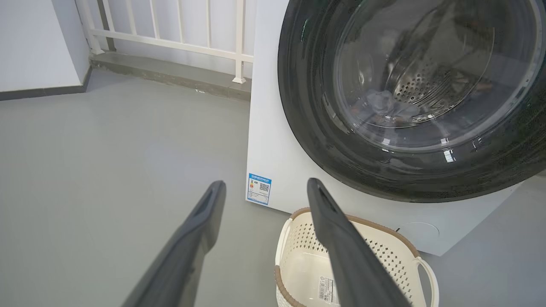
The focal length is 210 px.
How far away does the white railing at (179, 25) sit from the point where this was shot? Answer in centimeters. Tell me briefly.
Somewhere near 100.5 centimetres.
I need to know: is the black washing machine door at (307, 107) over 70 centimetres from the camera? Answer yes or no.
No.
How far is the spot at pixel (85, 209) from where the picture was taken? Answer in centimeters. Tell me briefly.
Close to 50.5 centimetres.
i need the depth for the spot at pixel (108, 126)
Answer in centimeters. Tell me briefly.
Roughly 79.4 centimetres from the viewpoint.
am i right that the spot at pixel (417, 296) is further from camera than the spot at pixel (112, 38)
Answer yes or no.
No.
Tell me the distance between the camera and the spot at pixel (269, 14). Answer in centimeters. Tell me briefly.
32.7 centimetres.
